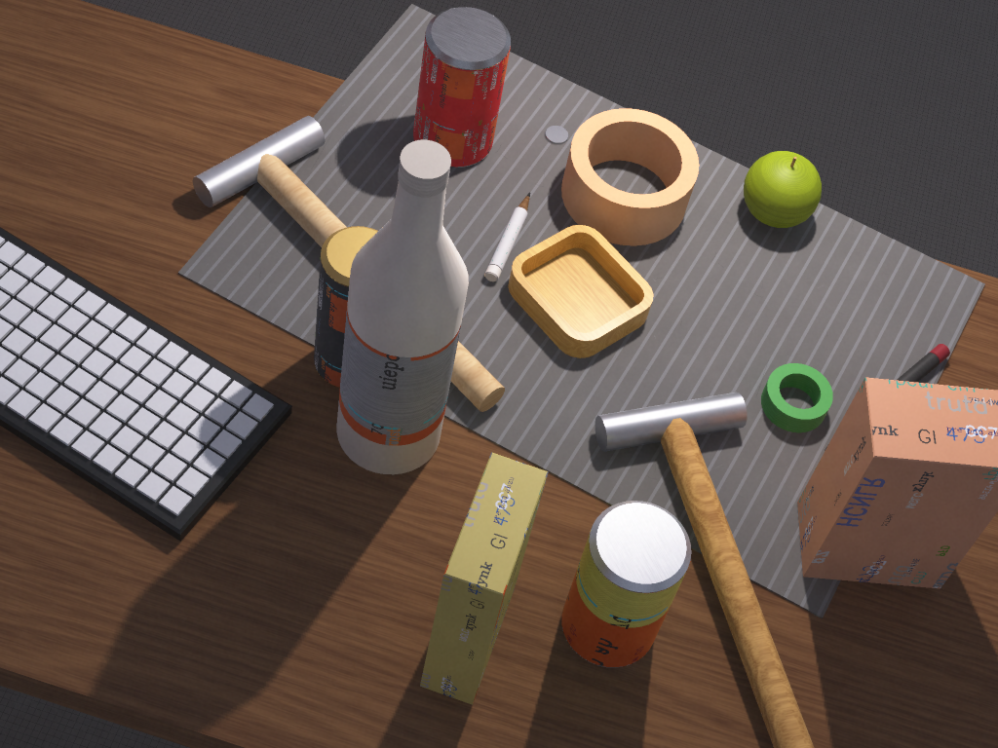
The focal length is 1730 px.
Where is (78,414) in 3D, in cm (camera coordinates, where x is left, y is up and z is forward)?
(29.6, -2.8, 121.5)

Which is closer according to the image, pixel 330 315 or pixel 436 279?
pixel 436 279

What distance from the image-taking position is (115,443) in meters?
1.206

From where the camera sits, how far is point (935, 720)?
1.185 m

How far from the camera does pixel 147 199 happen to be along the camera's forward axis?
1.350 meters

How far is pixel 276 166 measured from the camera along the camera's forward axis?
1.350 metres

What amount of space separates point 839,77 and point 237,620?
5.993ft

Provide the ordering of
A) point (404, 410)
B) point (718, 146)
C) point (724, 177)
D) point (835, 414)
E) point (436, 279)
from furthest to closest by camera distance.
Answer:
1. point (718, 146)
2. point (724, 177)
3. point (835, 414)
4. point (404, 410)
5. point (436, 279)

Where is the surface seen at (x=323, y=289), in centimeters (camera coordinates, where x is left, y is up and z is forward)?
(12.1, 5.8, 118.9)

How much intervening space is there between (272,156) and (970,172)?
1.573m

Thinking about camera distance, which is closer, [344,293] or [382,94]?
[344,293]

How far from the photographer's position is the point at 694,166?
137.4 cm

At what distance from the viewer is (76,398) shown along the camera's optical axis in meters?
1.222

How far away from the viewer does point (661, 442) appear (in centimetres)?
127.0

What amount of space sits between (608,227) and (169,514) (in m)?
0.421

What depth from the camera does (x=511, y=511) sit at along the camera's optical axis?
1.045 metres

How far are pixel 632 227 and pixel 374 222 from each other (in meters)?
0.203

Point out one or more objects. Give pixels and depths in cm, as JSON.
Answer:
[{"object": "can", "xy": [462, 83], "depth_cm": 131.8}, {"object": "marker", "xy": [508, 241], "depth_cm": 135.5}]
